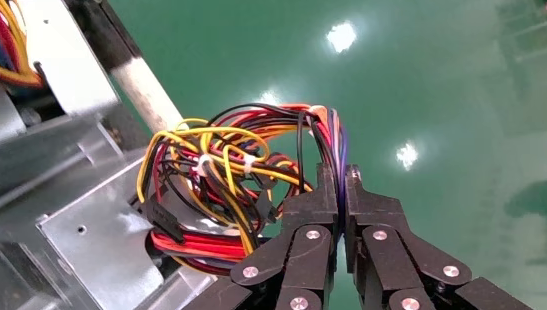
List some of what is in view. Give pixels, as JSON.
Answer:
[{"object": "power supply", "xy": [98, 250]}]

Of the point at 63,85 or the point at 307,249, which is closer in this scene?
the point at 307,249

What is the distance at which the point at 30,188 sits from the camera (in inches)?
13.48

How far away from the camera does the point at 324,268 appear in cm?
10.0

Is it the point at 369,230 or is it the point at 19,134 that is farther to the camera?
the point at 19,134

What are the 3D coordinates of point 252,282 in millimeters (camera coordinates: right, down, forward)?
(-5, 29, 98)

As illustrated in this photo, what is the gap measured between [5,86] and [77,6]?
0.15m

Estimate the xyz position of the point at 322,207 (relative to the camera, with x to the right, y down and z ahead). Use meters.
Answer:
(0.015, 0.016, 0.130)

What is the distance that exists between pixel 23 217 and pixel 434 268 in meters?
0.33

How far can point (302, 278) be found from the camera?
9.7 centimetres

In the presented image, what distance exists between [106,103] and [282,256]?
0.18 metres

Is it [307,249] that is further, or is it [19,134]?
[19,134]

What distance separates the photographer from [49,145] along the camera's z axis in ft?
0.90

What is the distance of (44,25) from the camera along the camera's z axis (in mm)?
240

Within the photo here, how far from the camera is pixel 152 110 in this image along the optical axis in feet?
1.22

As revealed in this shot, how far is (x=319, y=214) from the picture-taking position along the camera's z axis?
12.6 cm

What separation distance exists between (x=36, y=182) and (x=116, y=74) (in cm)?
10.2

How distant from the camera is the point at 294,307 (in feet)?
0.29
